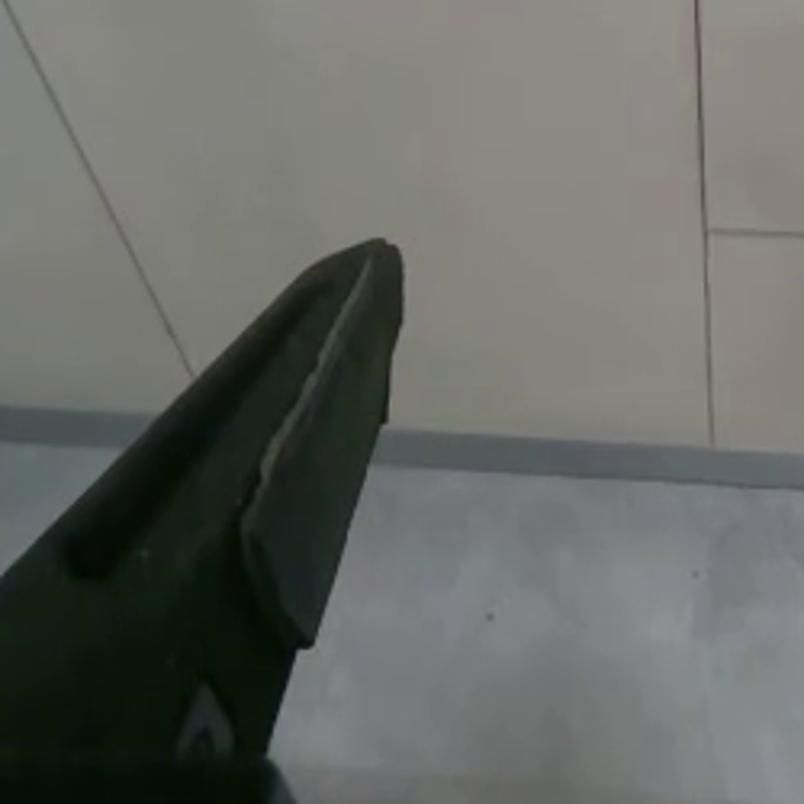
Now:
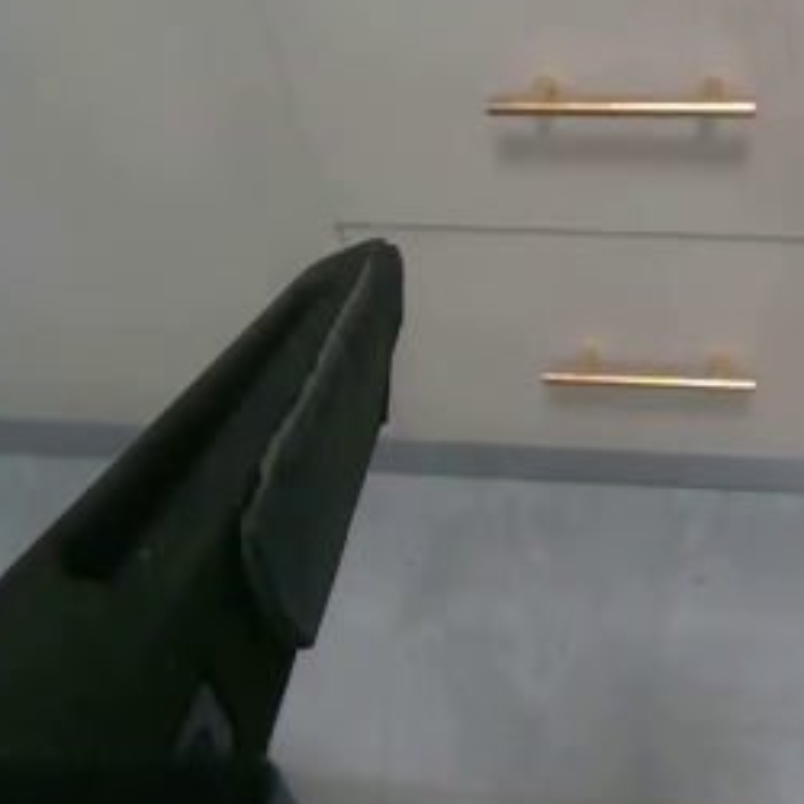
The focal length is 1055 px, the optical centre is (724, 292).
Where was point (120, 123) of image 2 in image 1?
[512, 130]
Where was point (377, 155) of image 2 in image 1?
[775, 164]
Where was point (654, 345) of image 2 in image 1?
out of view
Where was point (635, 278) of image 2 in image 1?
out of view
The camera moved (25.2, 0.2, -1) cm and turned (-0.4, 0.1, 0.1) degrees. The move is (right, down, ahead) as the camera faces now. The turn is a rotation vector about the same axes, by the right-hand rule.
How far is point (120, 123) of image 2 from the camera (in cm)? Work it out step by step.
Match in image 1: (512, 130)
Lens distortion: small
Without the rotation = (512, 130) rotated by (0.4, -0.1, -0.1) degrees = (510, 123)
Disparity in x = 510 - 120 = 390 px
Pixels from centre = 510 - 724 = -214 px
Depth = (focal length × move right - pixels from centre × move ahead) / disparity = (1055 × 25.2 - (-214) × (-1)) / 390 = (26586 - 214) / 390 = 26372 / 390 = 67.6 cm
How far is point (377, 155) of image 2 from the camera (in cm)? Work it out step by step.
Match in image 1: (775, 164)
Lens distortion: small
Without the rotation = (775, 164) rotated by (0.4, -0.1, -0.1) degrees = (773, 156)
Disparity in x = 773 - 377 = 396 px
Pixels from centre = 773 - 724 = 49 px
Depth = (focal length × move right - pixels from centre × move ahead) / disparity = (1055 × 25.2 - 49 × (-1)) / 396 = (26586 - (-49)) / 396 = 26635 / 396 = 67.3 cm
